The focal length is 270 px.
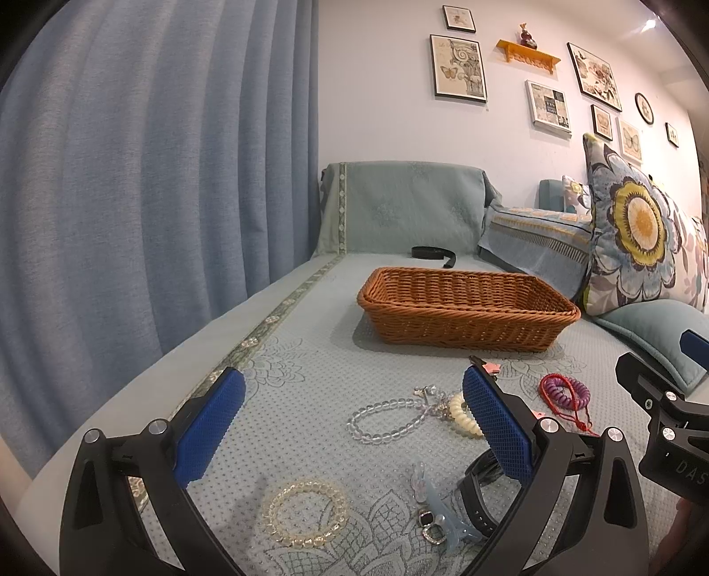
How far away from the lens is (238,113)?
572 mm

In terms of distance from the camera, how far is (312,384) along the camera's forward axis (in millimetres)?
266

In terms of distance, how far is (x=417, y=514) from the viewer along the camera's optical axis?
12.5cm

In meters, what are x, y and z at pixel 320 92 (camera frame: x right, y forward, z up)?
(-0.190, 1.239, 1.142)

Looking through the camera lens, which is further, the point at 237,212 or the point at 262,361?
the point at 237,212

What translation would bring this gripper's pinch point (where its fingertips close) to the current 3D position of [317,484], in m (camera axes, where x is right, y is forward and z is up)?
(-0.025, 0.021, -0.096)

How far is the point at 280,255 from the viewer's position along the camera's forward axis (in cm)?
92.5

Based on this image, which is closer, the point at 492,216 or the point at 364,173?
the point at 492,216

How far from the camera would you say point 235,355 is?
12.85 inches

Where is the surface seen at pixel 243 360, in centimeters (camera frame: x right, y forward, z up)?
(-13.9, 31.5, -8.4)

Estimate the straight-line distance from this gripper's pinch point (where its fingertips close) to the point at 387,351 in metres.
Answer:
0.20

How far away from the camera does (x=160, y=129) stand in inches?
13.70

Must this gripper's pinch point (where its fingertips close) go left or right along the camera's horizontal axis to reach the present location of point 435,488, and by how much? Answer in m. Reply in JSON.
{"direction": "right", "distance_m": 0.055}

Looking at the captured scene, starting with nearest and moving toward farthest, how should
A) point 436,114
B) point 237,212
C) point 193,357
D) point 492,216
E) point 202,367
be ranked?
point 202,367, point 193,357, point 237,212, point 492,216, point 436,114

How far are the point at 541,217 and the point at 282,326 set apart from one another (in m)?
0.83

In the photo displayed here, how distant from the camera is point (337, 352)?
32.9 centimetres

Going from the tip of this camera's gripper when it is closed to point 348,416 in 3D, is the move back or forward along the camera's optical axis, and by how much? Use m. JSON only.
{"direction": "forward", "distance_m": 0.090}

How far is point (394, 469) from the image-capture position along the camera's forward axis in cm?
16.3

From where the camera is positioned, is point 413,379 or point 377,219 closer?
point 413,379

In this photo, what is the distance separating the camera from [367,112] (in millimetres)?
1251

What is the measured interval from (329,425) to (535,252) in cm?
77.6

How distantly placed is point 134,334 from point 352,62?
1657mm

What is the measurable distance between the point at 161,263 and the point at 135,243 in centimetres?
8.7

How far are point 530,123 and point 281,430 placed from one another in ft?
5.93

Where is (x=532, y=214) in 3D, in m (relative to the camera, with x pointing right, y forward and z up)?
(0.649, 0.807, 0.286)

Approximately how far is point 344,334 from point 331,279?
13.31 inches

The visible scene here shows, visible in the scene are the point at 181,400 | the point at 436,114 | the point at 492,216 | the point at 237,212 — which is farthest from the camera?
the point at 436,114
